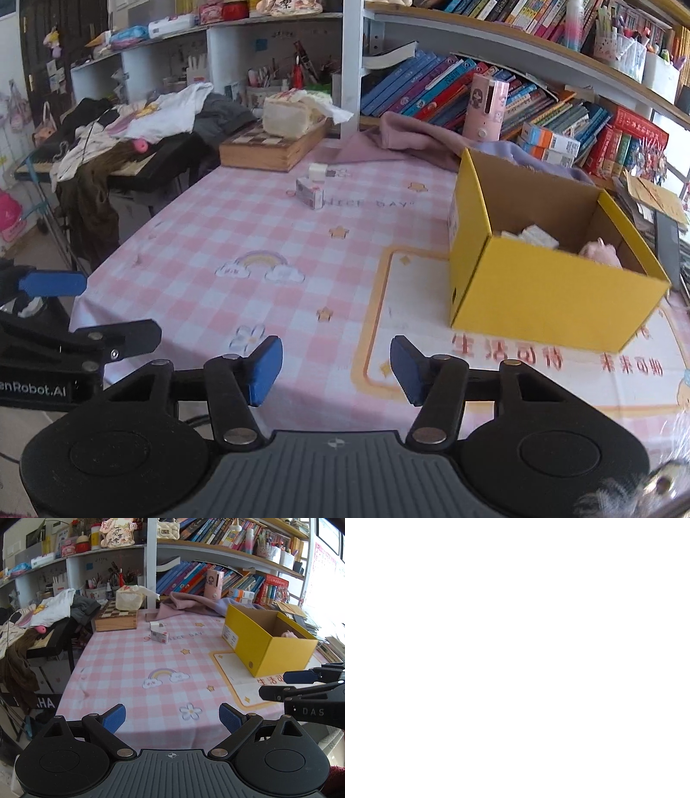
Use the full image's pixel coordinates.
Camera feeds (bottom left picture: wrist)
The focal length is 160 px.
Q: From where this photo was taken, how far away is the surface at column 289, row 759? Answer in inches.
A: 1.8
Q: From where this photo was taken, how far away is the surface at column 200, row 674? Answer in inches.
A: 14.2
Q: From where this photo was taken, how far away is the surface at column 102, row 605? Answer in inches.
A: 26.8
Q: From where this photo was taken, how far away is the little white cube at pixel column 156, row 624? Answer in inches.
A: 20.0
